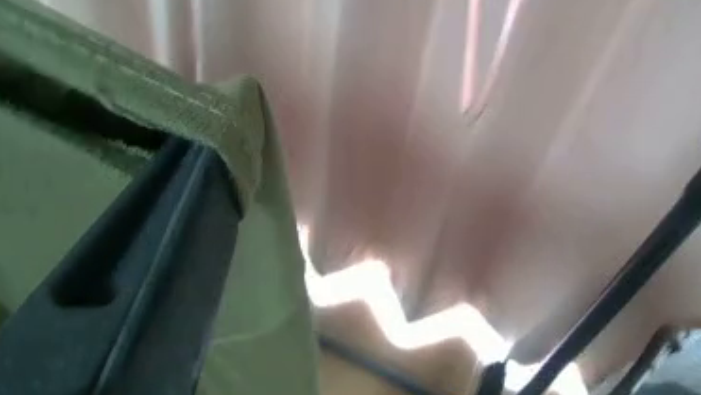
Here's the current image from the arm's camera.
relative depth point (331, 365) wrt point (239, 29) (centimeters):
27.9
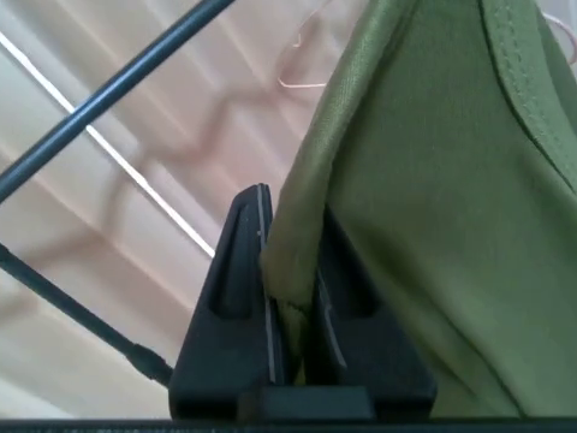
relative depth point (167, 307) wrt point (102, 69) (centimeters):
20.5
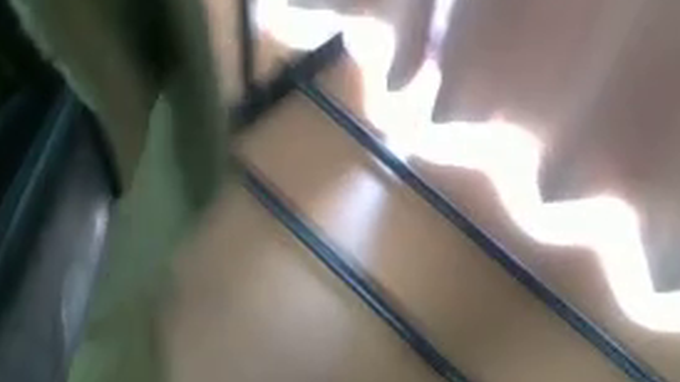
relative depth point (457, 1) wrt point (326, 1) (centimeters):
-17.5
